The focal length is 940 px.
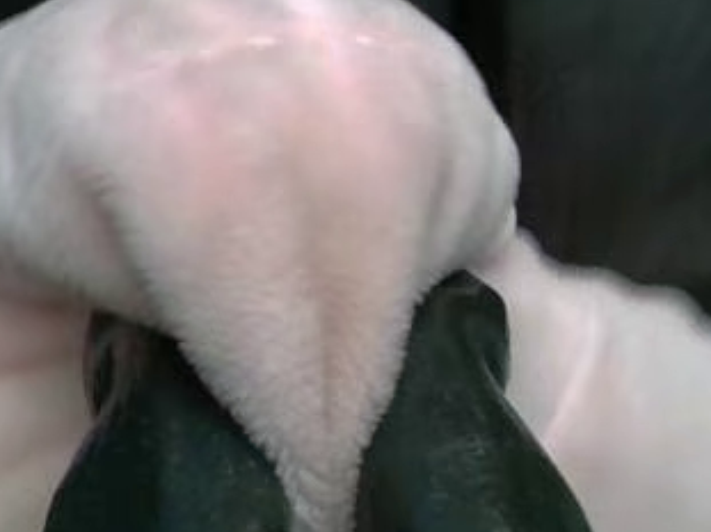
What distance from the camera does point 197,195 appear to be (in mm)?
66

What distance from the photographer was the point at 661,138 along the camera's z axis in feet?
0.918

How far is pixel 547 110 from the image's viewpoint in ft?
0.890

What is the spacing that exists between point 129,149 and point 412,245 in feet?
0.075

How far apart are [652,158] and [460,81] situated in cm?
21.3

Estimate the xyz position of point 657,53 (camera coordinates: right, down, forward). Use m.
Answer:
(0.079, -0.057, 0.260)

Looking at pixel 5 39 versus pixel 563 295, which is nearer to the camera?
pixel 5 39

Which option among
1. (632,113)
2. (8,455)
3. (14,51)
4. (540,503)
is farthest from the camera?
(632,113)

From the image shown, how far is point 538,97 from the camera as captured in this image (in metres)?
0.268

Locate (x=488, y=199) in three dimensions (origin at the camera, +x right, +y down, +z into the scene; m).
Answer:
(0.012, -0.006, 0.090)

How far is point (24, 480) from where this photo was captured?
108mm

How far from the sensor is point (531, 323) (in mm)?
115

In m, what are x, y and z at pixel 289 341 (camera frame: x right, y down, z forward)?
(-0.005, 0.005, 0.064)

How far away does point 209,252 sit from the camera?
0.065 meters

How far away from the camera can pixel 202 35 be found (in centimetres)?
7.5

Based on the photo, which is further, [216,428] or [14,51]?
[14,51]

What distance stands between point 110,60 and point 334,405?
34 mm

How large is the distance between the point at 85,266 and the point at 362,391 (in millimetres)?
24

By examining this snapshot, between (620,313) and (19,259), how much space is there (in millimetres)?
80

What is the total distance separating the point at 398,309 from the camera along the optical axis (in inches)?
2.74

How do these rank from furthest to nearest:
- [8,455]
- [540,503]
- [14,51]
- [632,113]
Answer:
[632,113]
[8,455]
[14,51]
[540,503]
